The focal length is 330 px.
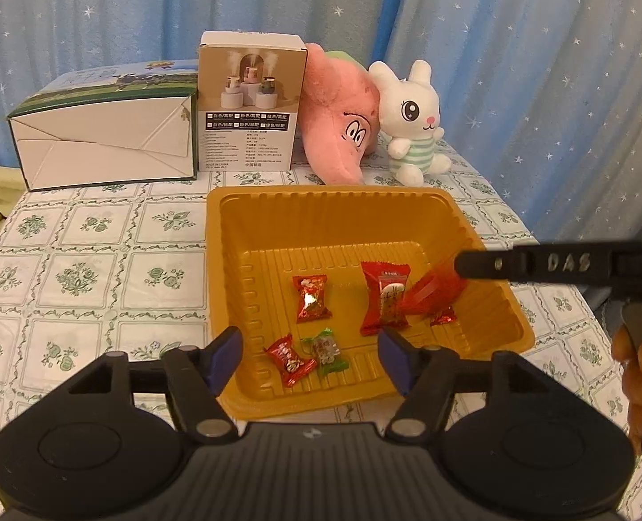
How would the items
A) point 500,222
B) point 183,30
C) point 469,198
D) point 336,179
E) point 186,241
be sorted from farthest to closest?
point 183,30 → point 469,198 → point 500,222 → point 336,179 → point 186,241

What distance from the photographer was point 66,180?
35.1 centimetres

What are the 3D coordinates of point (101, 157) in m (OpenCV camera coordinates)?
(-0.288, -0.134, 0.351)

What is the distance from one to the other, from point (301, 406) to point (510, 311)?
217 mm

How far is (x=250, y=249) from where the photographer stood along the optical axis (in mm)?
342

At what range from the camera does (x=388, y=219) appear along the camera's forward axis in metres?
0.371

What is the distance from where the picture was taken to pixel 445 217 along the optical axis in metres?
0.364

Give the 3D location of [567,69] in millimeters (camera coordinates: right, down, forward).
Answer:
(604, -457, 535)

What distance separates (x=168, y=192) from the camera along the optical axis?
0.394 m

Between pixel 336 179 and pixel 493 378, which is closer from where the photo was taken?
pixel 493 378

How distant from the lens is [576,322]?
0.365 meters

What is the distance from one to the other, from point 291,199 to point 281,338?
0.452ft

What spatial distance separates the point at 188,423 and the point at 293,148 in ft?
1.553

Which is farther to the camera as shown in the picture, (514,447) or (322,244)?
(322,244)

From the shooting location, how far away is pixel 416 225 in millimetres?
387

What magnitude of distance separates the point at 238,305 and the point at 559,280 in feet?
0.810

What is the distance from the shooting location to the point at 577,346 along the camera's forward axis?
13.21 inches

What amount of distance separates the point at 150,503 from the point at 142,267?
1.026 feet

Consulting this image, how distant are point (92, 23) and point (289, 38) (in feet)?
1.743

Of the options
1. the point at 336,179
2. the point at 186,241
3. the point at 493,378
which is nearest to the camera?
the point at 493,378

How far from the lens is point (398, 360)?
0.358ft

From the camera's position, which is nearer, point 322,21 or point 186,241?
point 186,241

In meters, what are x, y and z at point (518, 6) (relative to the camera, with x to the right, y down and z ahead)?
(0.447, -0.559, 0.472)
